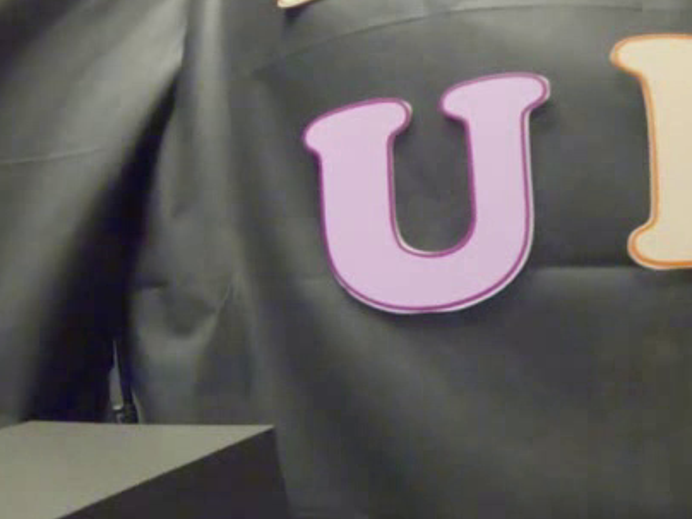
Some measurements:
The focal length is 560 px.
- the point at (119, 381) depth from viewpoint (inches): 14.1
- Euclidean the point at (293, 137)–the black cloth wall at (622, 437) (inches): 9.9
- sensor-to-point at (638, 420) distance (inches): 8.6
